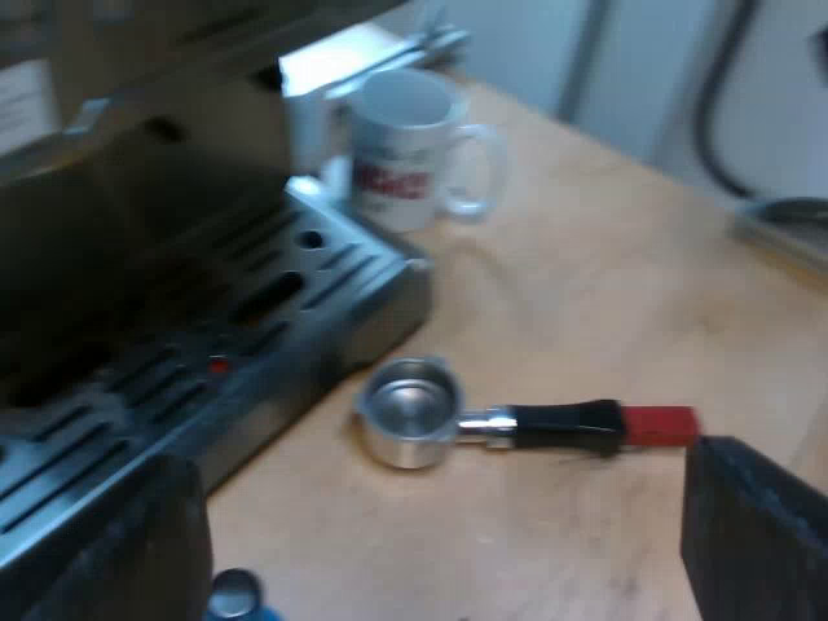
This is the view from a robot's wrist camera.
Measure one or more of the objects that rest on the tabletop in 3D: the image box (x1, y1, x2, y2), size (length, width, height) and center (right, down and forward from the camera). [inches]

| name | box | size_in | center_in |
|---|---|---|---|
| metal portafilter | [356, 357, 700, 468] | [8.0, 2.3, 1.6] | [2.7, 2.8, 18.2] |

